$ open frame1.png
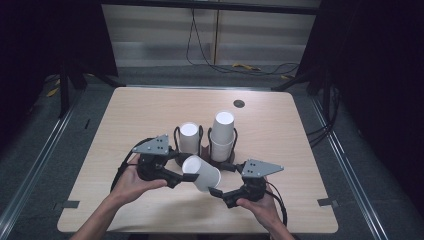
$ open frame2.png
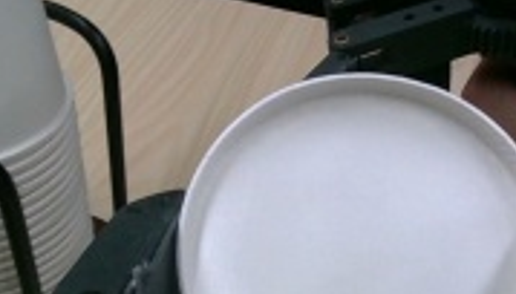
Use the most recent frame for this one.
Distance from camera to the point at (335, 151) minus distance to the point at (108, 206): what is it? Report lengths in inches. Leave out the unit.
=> -9.9
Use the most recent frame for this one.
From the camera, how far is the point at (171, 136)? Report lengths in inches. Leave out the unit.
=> 15.5
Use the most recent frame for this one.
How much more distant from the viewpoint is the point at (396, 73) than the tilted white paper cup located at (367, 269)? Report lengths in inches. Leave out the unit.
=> 4.8
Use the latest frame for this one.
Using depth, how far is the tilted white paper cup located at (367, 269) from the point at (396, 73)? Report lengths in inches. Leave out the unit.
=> 5.3
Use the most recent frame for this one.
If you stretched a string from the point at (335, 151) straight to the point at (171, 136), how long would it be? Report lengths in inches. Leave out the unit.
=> 12.3
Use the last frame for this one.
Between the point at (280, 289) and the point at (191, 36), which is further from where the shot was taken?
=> point at (191, 36)
